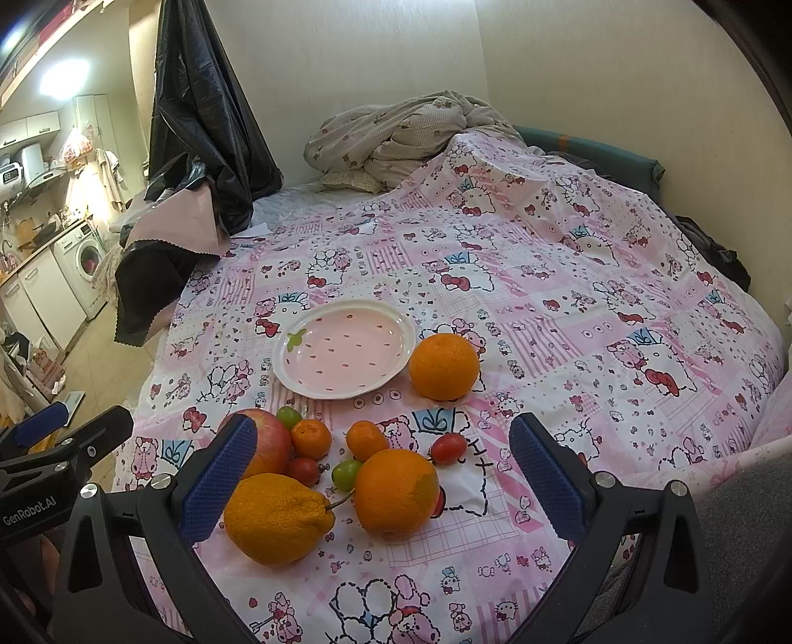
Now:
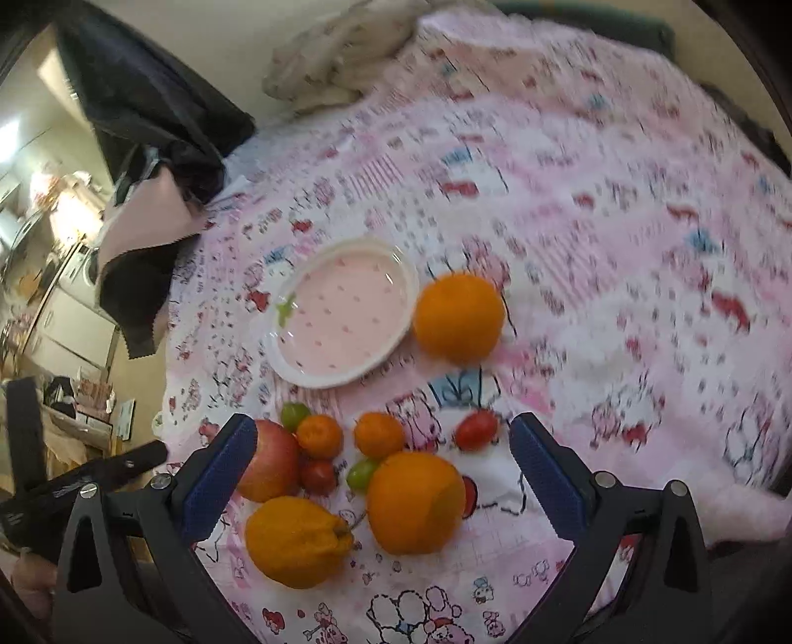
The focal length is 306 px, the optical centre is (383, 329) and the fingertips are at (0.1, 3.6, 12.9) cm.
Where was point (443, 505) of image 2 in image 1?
[425, 489]
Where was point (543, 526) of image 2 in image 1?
[503, 526]
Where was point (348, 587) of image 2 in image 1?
[313, 575]
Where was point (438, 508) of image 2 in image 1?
[421, 490]
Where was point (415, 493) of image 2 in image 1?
[401, 475]
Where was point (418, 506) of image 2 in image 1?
[404, 485]
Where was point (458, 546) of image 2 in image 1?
[427, 539]
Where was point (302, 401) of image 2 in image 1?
[298, 410]
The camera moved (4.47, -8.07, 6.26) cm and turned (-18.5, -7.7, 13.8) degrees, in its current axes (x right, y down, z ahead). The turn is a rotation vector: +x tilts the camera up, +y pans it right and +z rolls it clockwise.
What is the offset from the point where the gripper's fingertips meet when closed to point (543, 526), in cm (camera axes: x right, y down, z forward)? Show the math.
Same point in image 1: (503, 526)
Lens distortion: too large to triangulate
Depth: about 17.1 cm
Right of the camera: about 12.0 cm
Down from the camera: about 14.8 cm
Offset = (right, down, depth) - fingertips = (12.0, 14.8, 17.1) - (0.1, 3.6, 12.9) = (11.9, 11.2, 4.2) cm
Between the fingers? no
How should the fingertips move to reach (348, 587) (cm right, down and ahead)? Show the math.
Same point in image 1: (313, 575)
Lens distortion: too large to triangulate
Depth: about 19.4 cm
Right of the camera: about -3.0 cm
Down from the camera: about 22.4 cm
Offset = (right, down, depth) - fingertips = (-3.0, 22.4, 19.4) - (0.1, 3.6, 12.9) = (-3.1, 18.8, 6.5) cm
Between the fingers? no
